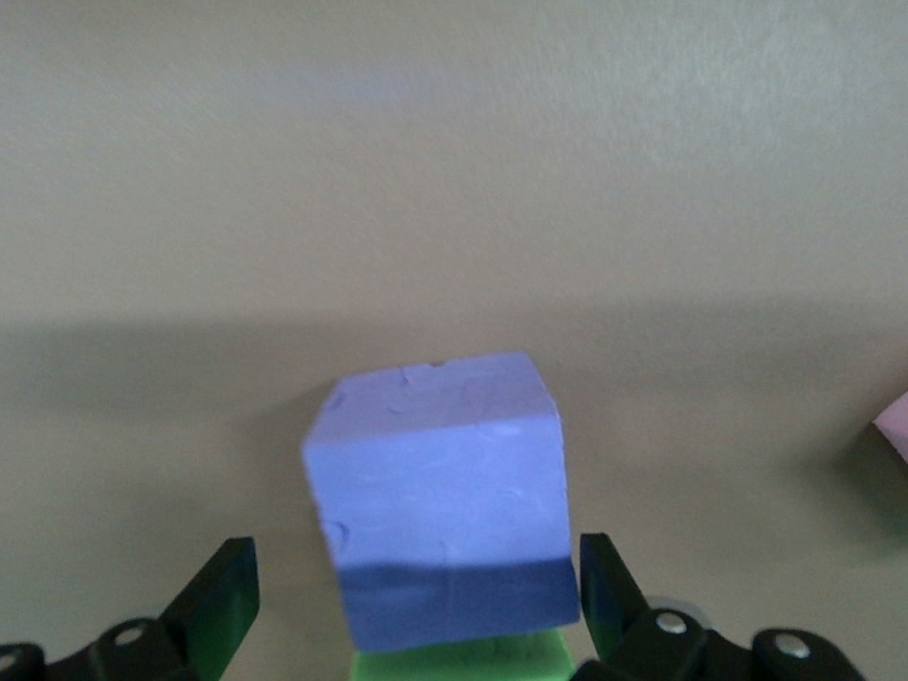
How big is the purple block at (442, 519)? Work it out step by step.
Real size ~ 7.9 cm
Edge pixels: (421, 365), (459, 640)
Size in the image = sqrt((459 - 421)**2 + (640 - 365)**2) = 278 px
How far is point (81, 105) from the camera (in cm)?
16.2
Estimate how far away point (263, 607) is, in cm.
20.5
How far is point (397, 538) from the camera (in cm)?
13.6
